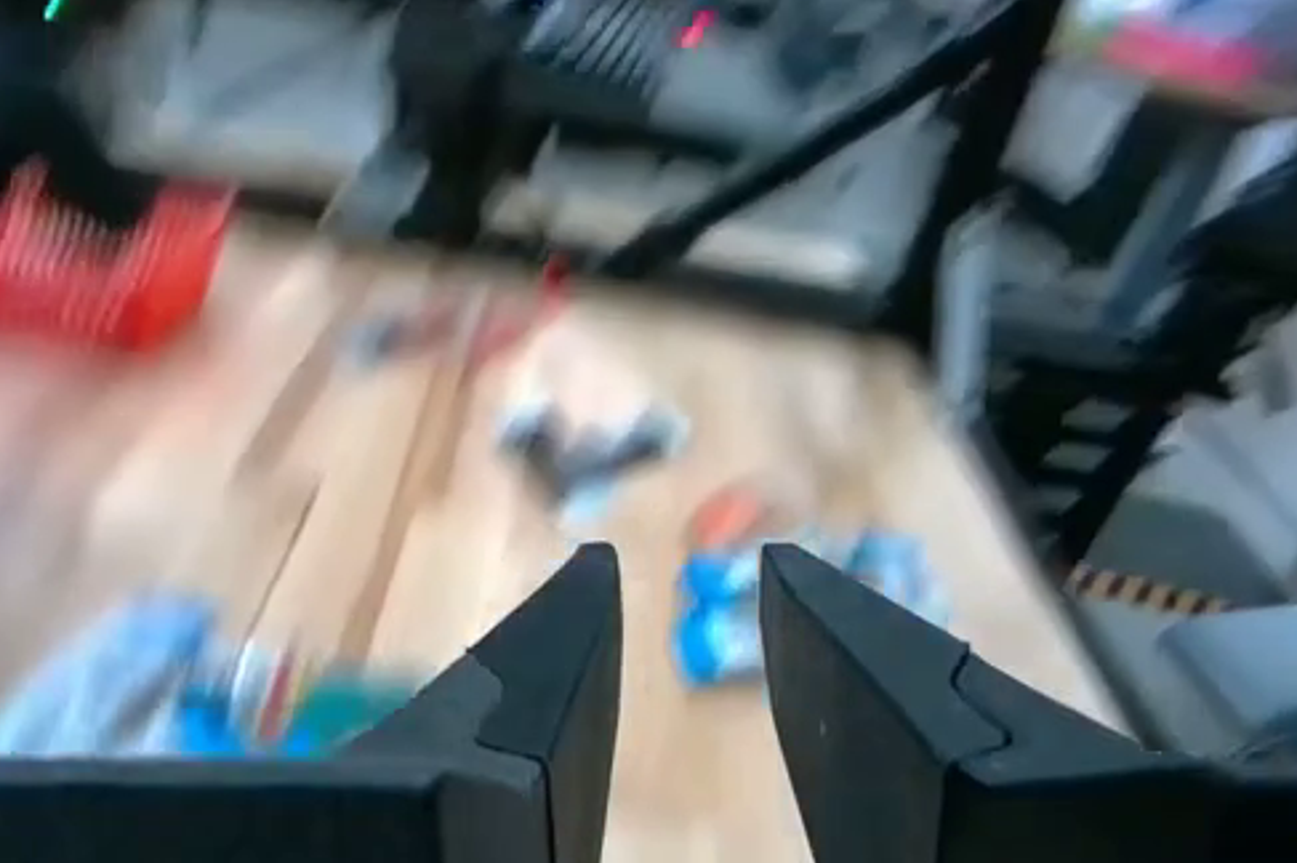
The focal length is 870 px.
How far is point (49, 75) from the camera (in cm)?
21.0
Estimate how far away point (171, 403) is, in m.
0.432
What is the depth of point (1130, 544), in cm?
210.9
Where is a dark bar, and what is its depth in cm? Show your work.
Location: (771, 171)
Opposite edges: (614, 274), (1013, 14)
Size in pixels = sqrt((1013 - 614)**2 + (274 - 14)**2) = 476 px
Real size ~ 30.9 cm
Distance from the camera = focal length * real size / size in pixels = 870 * 30.9 / 476 = 56.5 cm
